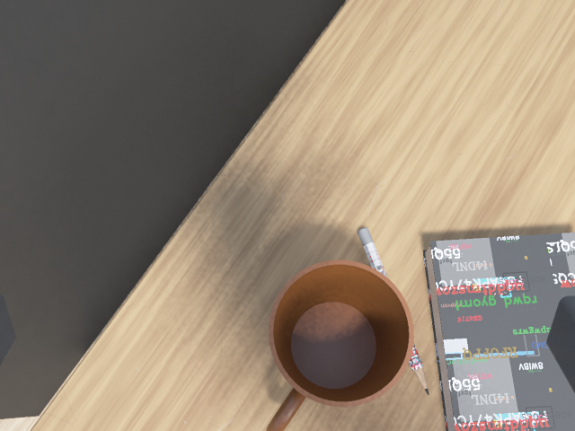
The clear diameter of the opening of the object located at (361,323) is 81 millimetres.
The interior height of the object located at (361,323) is 100 millimetres.
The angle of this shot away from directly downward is 17°.
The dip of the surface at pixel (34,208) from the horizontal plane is 90°.
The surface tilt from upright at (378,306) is 5°.
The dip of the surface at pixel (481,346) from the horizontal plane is 0°.
